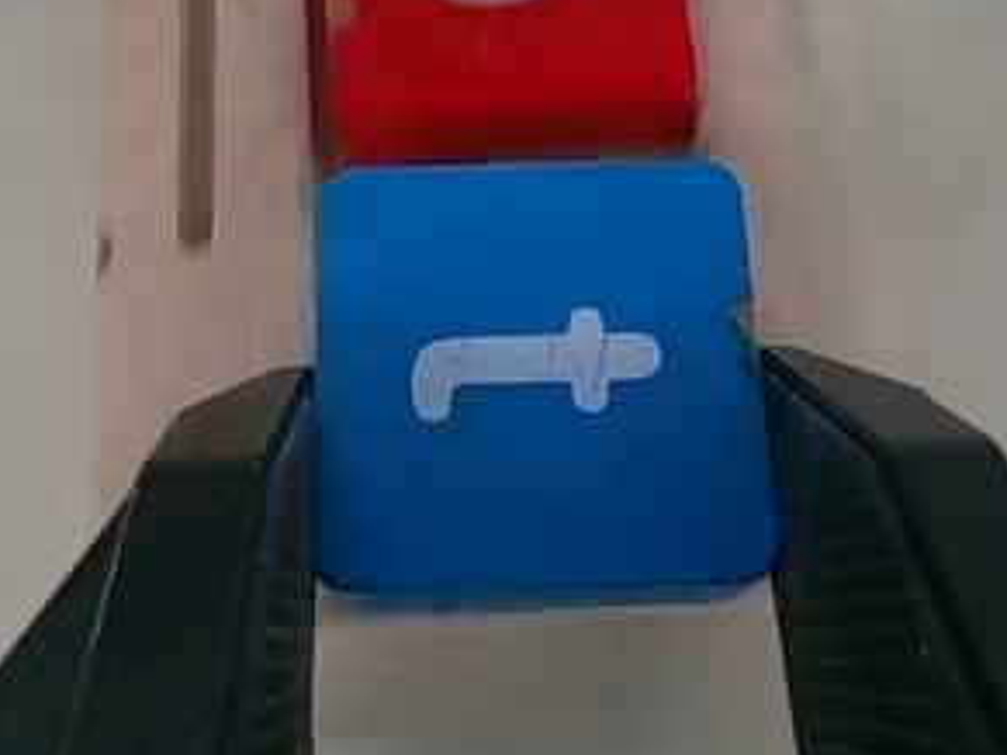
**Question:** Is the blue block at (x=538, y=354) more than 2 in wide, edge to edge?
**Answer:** No.

